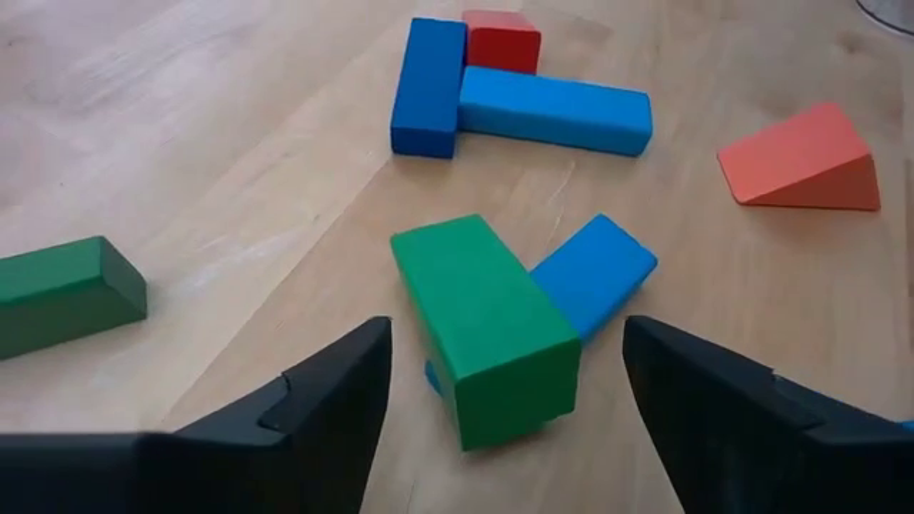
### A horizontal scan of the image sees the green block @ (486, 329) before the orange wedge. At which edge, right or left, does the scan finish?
right

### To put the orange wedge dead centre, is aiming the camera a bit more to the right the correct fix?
yes

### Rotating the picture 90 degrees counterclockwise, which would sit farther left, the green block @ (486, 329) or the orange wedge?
the orange wedge

